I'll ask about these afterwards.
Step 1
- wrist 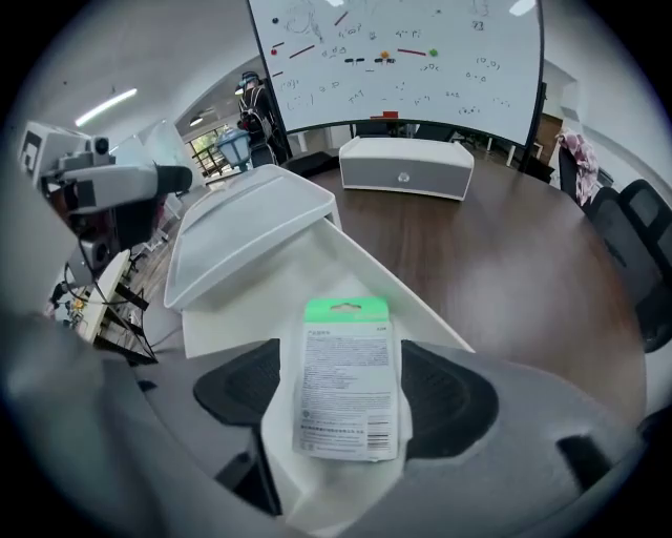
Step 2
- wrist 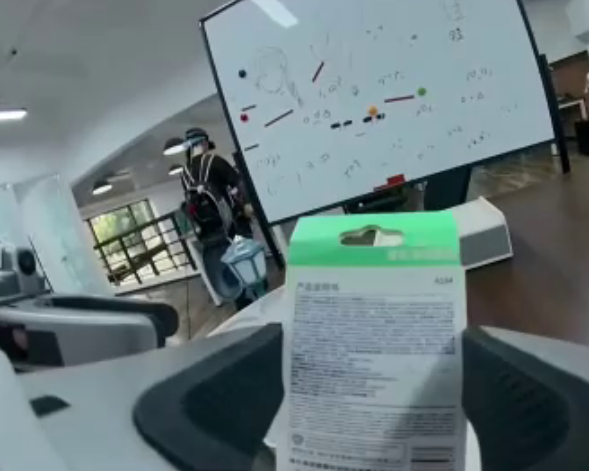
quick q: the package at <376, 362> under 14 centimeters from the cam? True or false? true
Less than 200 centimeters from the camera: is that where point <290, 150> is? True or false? true
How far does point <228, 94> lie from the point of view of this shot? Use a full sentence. In this image, the depth of point <228, 94> is roughly 101.7 centimeters.
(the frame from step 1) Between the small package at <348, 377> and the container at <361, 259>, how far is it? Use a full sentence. distance from the container at <361, 259> to the small package at <348, 377> is roughly 9.4 centimeters
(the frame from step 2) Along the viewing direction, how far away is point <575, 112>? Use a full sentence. Relative to the camera, point <575, 112> sits at a depth of 242.5 centimeters.
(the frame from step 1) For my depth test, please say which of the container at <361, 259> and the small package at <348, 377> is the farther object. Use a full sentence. Checking the container at <361, 259> against the small package at <348, 377>, the farther from the camera turns out to be the container.
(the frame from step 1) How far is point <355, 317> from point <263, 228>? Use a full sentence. Between point <355, 317> and point <263, 228>, the distance is 12.4 centimeters.
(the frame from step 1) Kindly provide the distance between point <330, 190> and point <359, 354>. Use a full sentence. The 3D distance between point <330, 190> and point <359, 354> comes to 32.1 centimeters.
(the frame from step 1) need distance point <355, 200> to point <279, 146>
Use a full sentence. The segment joining point <355, 200> and point <279, 146> has a length of 197.9 centimeters.
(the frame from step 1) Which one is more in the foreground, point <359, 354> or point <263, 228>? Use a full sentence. Looking at point <359, 354> and point <263, 228>, what sits nearer the lens is point <359, 354>.
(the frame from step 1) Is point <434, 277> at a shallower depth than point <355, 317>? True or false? false
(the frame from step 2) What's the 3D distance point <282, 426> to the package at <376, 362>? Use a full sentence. The package at <376, 362> lies at a distance from point <282, 426> of about 4.6 centimeters.
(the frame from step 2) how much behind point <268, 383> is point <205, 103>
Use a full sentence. Along the depth axis, point <205, 103> lies beyond point <268, 383> by 320.8 centimeters.
